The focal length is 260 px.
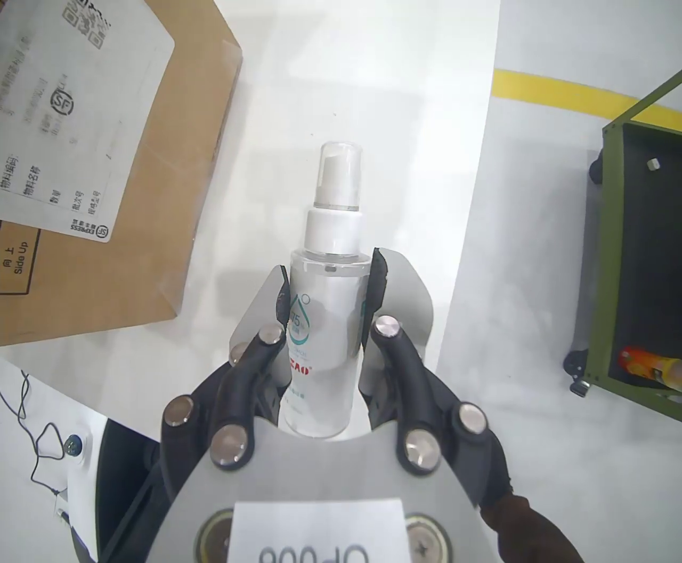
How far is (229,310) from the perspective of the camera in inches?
8.02

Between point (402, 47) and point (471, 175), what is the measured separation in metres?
0.117

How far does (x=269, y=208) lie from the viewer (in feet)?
0.666

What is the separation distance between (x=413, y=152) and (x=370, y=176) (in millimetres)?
36

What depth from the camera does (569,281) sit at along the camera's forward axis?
704mm

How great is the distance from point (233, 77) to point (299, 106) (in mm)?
64

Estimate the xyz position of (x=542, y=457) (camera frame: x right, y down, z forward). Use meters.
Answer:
(0.618, 0.544, 0.678)

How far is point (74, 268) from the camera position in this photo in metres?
0.127

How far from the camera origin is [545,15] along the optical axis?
2.441 feet

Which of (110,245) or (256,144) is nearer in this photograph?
(110,245)

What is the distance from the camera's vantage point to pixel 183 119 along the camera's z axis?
0.561ft

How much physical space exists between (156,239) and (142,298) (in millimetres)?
42

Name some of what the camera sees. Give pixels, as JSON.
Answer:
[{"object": "green wheeled cart", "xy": [640, 256]}, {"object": "clear spray bottle", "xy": [324, 319]}]

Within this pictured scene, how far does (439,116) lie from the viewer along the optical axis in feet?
0.606

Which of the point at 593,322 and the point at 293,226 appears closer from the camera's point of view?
the point at 293,226

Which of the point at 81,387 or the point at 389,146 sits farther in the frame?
the point at 81,387

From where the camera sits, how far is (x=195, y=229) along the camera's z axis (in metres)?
0.210

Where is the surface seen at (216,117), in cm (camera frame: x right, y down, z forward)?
(-9.2, -12.3, 20.0)
